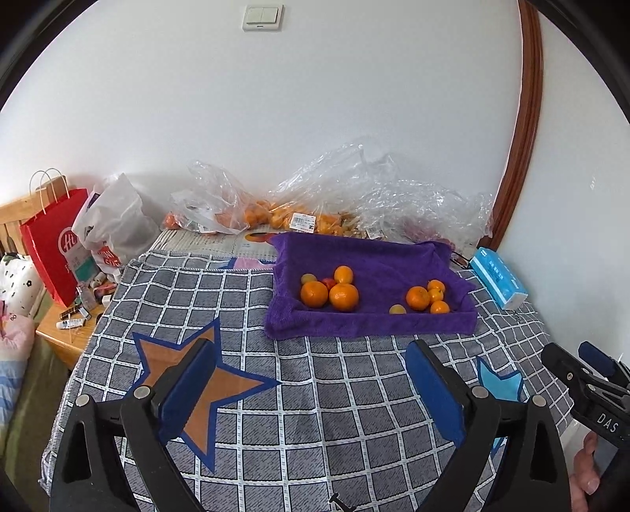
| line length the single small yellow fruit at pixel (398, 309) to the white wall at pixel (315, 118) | 17.6 inches |
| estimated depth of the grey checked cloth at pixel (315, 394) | 9.6 inches |
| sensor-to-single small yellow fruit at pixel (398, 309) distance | 13.6 inches |
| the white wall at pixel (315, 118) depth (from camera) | 18.8 inches |
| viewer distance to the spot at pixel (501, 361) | 11.7 inches |
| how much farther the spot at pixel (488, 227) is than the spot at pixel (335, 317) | 8.9 inches |
